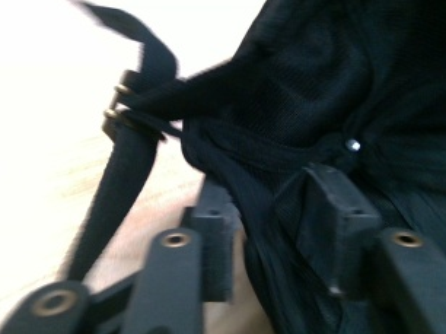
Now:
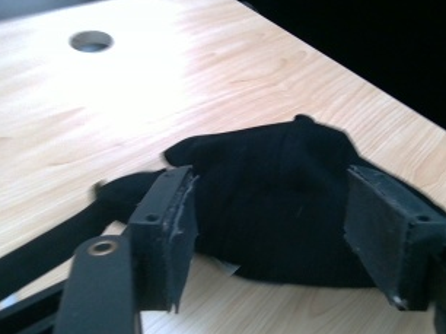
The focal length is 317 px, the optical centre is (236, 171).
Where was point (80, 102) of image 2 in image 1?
[89, 44]
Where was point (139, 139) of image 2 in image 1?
hidden
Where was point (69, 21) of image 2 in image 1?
out of view
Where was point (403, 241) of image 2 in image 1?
on the gripper
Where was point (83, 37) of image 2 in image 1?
out of view
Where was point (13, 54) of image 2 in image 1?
out of view
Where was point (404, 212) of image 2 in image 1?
on the gripper
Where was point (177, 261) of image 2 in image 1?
on the gripper
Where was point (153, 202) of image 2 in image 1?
on the gripper
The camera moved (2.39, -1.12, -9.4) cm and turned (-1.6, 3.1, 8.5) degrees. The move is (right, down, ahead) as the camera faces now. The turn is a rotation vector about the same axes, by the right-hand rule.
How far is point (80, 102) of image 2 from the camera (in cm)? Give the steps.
In image 1: (89, 44)
Lens distortion: small
Without the rotation = (89, 44) rotated by (1.6, -3.1, -8.5) degrees = (47, 55)
Disparity in y = 55 - 102 = -47 px
Pixels from centre = 55 - 171 = -116 px
Depth = (focal length · move down - pixels from centre · move ahead) / disparity = (317 · (-1.12) - (-116) · (-9.4)) / (-47) = (-355.04 - 1090.4) / (-47) = -1445.44 / (-47) = 30.8 cm
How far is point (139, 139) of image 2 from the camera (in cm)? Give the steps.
In image 1: hidden, so can't triangulate
Depth ≈ 29.1 cm
